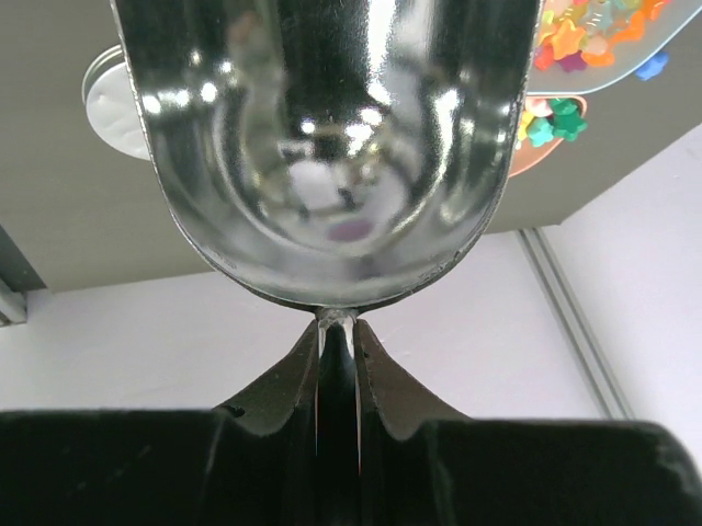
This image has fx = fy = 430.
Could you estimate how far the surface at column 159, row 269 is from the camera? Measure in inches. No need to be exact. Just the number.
17
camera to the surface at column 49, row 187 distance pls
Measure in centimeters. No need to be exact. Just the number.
29
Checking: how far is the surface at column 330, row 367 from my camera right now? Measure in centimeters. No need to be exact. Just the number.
10
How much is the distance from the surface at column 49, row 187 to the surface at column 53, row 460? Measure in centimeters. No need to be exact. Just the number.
33
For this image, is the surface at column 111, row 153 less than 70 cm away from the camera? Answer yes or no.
Yes
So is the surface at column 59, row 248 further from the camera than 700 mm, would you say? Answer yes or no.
No
